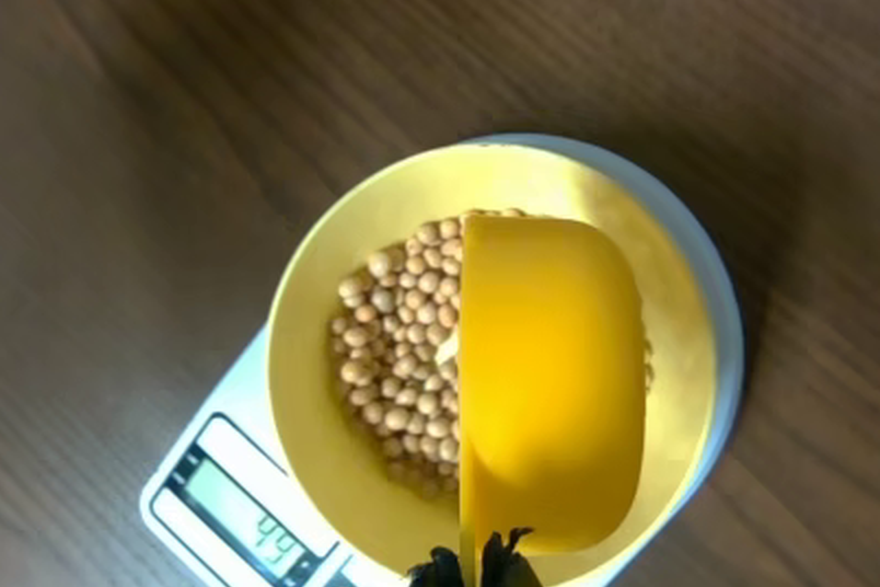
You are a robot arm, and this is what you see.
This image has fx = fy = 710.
[request] In normalised coordinates running from -1 at the right edge to +1 at the left edge, is the scale @ x=230, y=515's horizontal coordinate positive or negative? Answer in JSON.
[reply] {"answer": "positive"}
[request] If the photo were flipped horizontally, which side would the scale @ x=230, y=515 be on, left or right? Answer in JSON.
[reply] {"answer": "right"}
